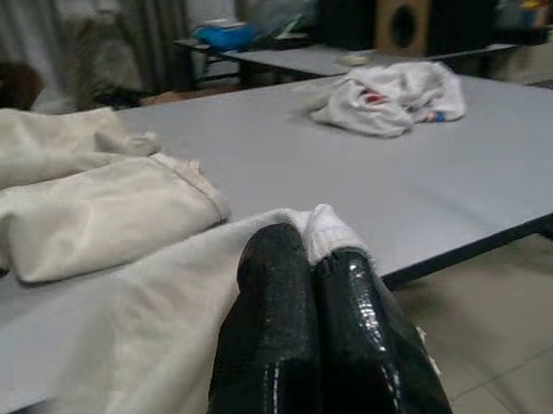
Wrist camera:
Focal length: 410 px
Query: please estimate depth for the point at (50, 273)
Use inches.
Result: 11.8 inches
Query: how far apart the point at (409, 112) and the point at (134, 234)
Use inches.
Result: 17.5 inches
Query: What is the depth value of the point at (409, 112), in inches?
Result: 23.7 inches
Query: What is the distance between the camera and the point at (331, 258), in inches?
Result: 3.0 inches
Query: The point at (444, 228) from the point at (331, 258), distance, in inches?
Result: 11.9 inches
Query: How far back from the lens is the point at (49, 332), in inches?
Result: 10.1 inches
Query: Depth estimate for the point at (134, 234), please. Use inches.
Result: 13.1 inches
